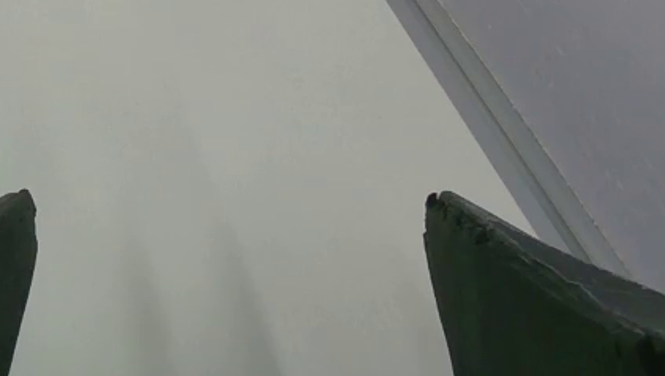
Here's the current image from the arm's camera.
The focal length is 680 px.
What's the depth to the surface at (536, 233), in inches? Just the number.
12.9
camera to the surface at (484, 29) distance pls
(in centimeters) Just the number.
43.5
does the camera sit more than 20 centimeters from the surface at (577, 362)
No.
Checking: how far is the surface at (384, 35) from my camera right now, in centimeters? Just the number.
37.3
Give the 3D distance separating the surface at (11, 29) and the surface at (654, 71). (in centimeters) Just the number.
30.5
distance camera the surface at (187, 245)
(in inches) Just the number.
10.3
